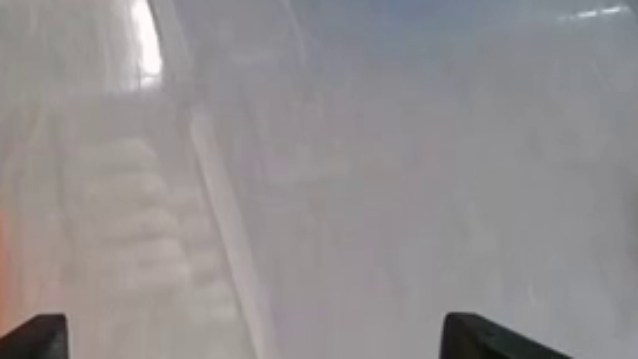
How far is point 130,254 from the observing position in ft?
0.859

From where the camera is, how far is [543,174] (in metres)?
0.312

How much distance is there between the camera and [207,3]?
13.95 inches

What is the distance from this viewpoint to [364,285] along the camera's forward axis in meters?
0.268

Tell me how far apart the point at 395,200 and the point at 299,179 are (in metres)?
0.036

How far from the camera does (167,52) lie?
330 mm

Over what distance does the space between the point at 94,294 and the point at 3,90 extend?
11.0 centimetres

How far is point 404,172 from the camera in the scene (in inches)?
11.96

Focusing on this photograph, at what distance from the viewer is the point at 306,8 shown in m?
0.361

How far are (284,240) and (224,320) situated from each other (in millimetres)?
40

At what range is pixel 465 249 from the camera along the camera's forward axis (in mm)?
284

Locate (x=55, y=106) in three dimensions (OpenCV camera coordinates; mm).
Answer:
(-109, -30, 302)

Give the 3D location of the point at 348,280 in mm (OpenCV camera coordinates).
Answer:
(9, 35, 269)

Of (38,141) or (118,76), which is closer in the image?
(38,141)

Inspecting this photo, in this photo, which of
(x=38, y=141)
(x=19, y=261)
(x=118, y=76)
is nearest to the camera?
(x=19, y=261)

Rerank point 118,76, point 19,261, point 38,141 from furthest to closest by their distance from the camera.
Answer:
point 118,76, point 38,141, point 19,261

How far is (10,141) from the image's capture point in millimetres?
287

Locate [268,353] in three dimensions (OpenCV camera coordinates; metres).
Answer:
(-0.017, 0.057, 0.246)

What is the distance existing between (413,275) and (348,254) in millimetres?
24

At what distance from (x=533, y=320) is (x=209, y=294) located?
4.27 inches

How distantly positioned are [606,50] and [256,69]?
0.153m

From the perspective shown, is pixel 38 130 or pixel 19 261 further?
pixel 38 130

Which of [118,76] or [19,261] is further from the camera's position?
[118,76]
